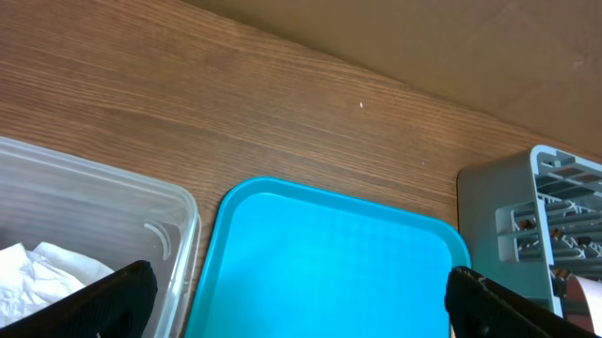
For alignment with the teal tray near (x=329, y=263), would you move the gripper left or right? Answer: right
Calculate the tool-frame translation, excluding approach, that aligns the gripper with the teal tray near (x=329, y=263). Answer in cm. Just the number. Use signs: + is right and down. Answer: [3, 16]
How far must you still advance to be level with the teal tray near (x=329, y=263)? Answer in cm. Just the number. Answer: 18
